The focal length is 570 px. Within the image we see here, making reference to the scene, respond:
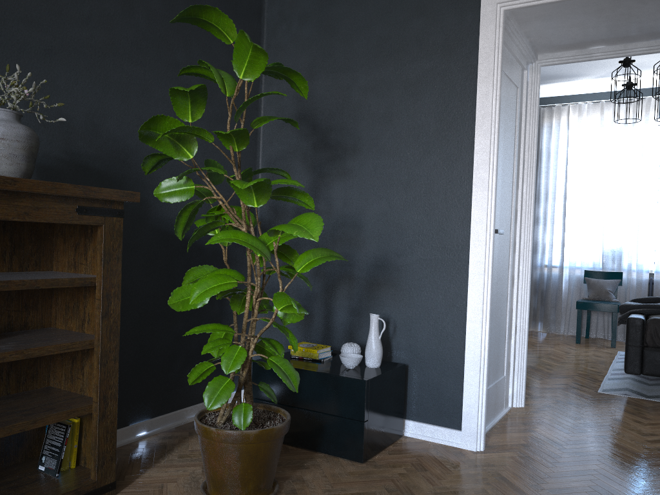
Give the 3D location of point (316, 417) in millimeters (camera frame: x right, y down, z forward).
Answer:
(-63, 765, 2720)

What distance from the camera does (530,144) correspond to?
361 centimetres

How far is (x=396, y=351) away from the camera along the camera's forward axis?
3.09 m

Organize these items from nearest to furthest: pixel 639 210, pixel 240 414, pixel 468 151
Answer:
1. pixel 240 414
2. pixel 468 151
3. pixel 639 210

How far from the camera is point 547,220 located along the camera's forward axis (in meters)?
7.05

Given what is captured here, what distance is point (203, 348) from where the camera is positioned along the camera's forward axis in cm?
217

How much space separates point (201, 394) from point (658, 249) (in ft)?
18.1

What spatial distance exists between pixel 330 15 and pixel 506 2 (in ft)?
3.33

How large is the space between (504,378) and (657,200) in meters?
4.55

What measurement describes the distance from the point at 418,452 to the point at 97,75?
2.30m

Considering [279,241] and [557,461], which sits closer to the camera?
[279,241]

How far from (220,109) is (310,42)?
0.68 m

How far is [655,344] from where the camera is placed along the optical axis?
407 cm

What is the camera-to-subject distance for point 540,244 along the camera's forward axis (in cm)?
709

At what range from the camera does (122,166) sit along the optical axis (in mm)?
2669

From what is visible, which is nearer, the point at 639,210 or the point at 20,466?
the point at 20,466

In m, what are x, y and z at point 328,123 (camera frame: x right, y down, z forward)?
(-0.01, -0.77, 3.30)

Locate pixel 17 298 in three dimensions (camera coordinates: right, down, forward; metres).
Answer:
(-1.21, 0.16, 2.22)

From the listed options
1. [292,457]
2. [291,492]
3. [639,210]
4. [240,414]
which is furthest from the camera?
[639,210]

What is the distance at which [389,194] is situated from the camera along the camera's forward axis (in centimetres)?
310

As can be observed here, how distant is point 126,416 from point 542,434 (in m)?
2.19

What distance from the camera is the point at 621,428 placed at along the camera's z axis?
3299 millimetres

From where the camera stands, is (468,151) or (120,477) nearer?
(120,477)
